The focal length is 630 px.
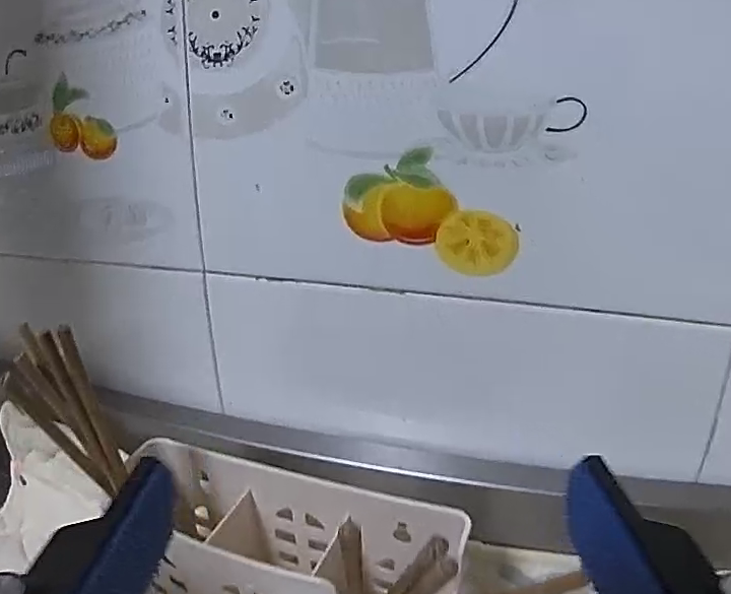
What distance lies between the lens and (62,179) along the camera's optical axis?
411mm

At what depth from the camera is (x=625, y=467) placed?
358 mm

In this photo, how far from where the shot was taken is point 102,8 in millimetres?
351

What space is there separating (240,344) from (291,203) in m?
0.11

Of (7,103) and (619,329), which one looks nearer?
(619,329)

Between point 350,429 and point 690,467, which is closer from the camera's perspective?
point 690,467

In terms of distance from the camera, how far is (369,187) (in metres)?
0.34

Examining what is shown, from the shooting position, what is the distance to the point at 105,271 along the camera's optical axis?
0.43 metres

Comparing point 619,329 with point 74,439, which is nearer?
point 74,439

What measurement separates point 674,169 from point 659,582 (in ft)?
0.86

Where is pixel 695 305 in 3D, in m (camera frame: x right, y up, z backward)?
(0.181, -0.004, -0.309)

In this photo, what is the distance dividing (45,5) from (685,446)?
514 mm

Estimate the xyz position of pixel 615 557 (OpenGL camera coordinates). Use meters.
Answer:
(0.041, -0.043, -0.090)

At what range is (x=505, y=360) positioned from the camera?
1.174 feet

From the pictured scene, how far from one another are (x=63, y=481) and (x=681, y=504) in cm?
46.7

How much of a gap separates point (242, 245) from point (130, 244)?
9.1 centimetres

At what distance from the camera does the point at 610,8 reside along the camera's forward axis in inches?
10.54

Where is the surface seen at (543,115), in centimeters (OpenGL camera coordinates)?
(9.0, 9.2, -30.0)

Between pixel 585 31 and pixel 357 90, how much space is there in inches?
4.89

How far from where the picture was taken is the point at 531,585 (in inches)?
13.55

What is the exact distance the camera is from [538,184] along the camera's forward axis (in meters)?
0.31

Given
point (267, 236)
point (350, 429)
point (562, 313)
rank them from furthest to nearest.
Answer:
point (350, 429) → point (267, 236) → point (562, 313)

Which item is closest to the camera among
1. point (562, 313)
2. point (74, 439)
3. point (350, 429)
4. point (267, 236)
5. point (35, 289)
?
point (74, 439)
